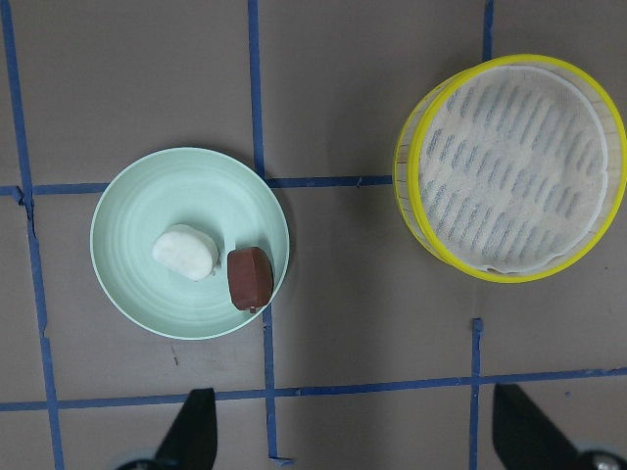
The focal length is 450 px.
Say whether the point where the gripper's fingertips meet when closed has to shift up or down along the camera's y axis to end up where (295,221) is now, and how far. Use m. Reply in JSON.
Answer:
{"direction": "up", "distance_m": 0.074}

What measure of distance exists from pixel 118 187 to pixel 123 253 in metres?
0.069

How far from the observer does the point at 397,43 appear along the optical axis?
1.551 ft

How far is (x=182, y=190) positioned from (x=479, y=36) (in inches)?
13.81

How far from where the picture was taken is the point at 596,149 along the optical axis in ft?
1.529

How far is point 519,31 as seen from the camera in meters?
0.479

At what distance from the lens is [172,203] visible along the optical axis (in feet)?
1.561

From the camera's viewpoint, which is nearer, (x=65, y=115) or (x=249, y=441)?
(x=65, y=115)

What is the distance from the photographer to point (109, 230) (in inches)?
18.27

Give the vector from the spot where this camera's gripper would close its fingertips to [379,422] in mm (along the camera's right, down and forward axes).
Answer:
(62, 161, 374)

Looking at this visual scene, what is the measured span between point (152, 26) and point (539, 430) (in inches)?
18.92

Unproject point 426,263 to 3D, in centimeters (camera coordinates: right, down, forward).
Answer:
(12.4, 3.0, 51.0)

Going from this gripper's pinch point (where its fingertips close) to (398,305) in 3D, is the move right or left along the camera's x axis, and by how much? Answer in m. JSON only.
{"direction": "right", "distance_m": 0.081}

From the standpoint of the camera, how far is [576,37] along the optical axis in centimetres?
48.4

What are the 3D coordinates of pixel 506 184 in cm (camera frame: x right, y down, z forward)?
(19.8, -5.4, 47.2)

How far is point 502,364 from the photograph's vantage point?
0.535 meters

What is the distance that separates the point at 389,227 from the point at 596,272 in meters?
0.251

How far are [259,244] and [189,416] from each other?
363 mm

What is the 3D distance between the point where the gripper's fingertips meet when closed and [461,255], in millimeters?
336

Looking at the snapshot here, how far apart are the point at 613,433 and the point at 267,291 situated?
469 millimetres

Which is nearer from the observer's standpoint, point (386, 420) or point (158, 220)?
point (158, 220)

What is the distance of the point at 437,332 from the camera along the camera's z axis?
1.715ft

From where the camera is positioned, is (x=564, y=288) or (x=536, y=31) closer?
(x=536, y=31)

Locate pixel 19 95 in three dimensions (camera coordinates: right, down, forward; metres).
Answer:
(-0.299, -0.142, 0.455)

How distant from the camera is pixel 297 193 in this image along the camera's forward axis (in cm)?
48.9
